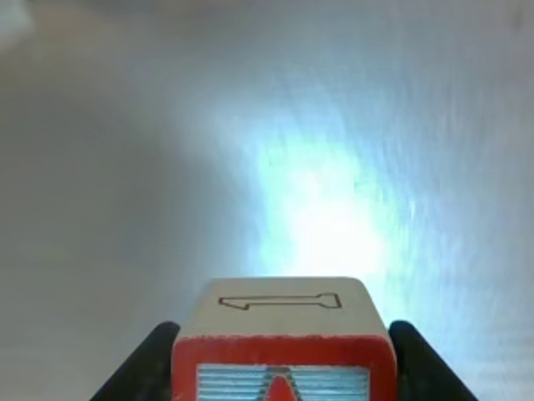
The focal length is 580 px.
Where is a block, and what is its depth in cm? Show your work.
Location: (282, 376)
Endpoints: (171, 375), (396, 375)
Apparent size = 396 − 171 = 225 px
Actual size ≈ 3.0 cm
Depth = focal length × actual size / apparent size = 580 × 3.0 / 225 = 7.7 cm
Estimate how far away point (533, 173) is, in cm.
19.6
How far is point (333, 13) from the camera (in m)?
0.173
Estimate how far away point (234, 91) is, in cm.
18.6
